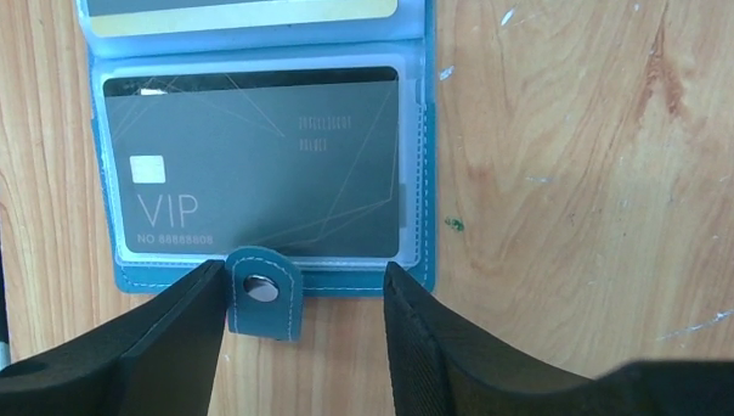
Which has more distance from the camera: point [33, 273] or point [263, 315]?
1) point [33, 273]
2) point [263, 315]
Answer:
1
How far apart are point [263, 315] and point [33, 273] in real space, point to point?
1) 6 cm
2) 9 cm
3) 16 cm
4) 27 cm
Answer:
2
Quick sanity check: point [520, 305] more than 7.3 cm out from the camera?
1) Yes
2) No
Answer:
1
